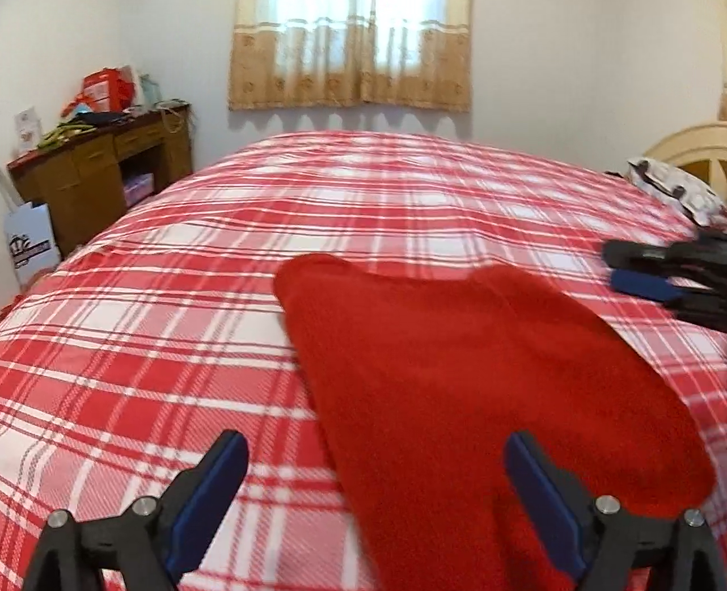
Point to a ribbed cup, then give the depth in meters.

Not in view

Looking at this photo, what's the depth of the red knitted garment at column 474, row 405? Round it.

0.18 m

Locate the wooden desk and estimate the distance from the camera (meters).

column 100, row 178, 1.24 m

